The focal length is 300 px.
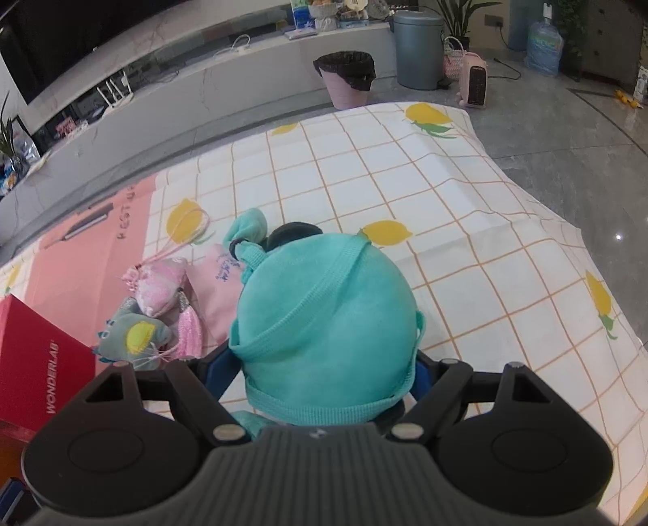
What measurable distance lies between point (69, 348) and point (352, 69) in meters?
1.21

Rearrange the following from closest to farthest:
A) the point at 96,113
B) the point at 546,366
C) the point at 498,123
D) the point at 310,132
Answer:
the point at 546,366 < the point at 310,132 < the point at 498,123 < the point at 96,113

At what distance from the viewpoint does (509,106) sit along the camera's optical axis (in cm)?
106.7

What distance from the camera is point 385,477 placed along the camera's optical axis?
44 mm

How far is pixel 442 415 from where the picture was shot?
61 mm

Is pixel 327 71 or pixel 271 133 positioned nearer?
pixel 271 133

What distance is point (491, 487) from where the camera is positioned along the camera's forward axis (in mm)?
39

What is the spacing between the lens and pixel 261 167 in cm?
33.4

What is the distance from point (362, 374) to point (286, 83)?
153.4 centimetres

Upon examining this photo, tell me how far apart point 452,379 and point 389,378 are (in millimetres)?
24

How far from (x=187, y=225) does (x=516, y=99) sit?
1.61m

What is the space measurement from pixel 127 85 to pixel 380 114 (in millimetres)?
1590

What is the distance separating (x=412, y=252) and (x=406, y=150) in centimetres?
14.2

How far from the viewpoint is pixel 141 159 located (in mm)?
1309

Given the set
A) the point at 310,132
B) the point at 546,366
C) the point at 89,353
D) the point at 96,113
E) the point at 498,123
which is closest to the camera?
the point at 546,366

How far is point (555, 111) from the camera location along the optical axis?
102.8cm

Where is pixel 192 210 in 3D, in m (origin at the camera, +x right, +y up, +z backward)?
(-0.143, 0.071, -0.316)

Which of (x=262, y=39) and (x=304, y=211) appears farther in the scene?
(x=262, y=39)

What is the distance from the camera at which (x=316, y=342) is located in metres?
0.10

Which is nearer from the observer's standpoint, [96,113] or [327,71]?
[327,71]

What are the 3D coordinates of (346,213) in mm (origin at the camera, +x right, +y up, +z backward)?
(25, 55, -274)

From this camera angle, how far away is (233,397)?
197 mm

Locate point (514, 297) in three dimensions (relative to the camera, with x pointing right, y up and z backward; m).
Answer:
(0.148, -0.019, -0.196)
